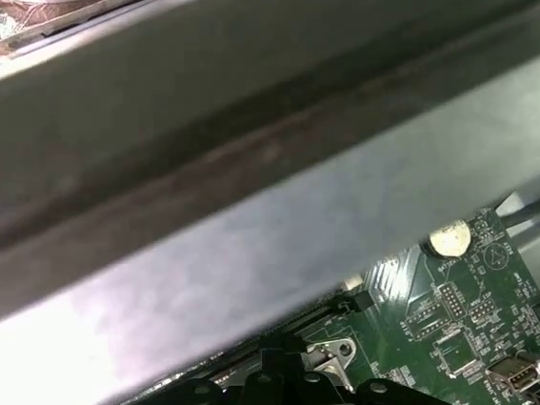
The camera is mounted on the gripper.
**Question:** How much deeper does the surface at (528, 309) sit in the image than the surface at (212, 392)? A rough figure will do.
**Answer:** Approximately 8 cm.

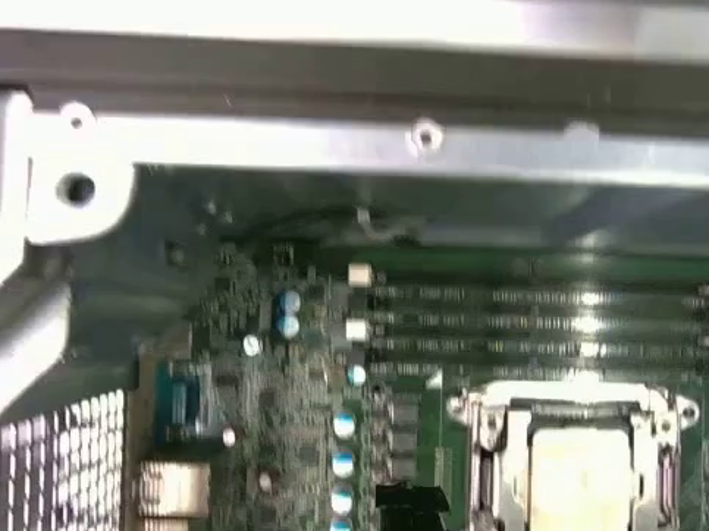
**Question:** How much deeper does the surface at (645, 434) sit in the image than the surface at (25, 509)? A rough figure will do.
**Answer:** Approximately 9 cm.

